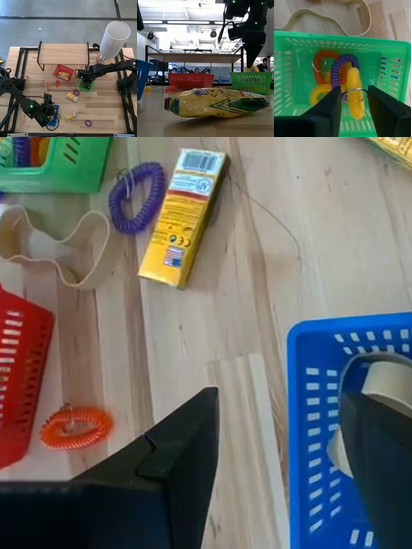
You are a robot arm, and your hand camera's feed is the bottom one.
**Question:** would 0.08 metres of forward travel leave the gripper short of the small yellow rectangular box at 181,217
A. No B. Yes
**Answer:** B

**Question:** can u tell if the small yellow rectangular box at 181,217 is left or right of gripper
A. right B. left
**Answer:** B

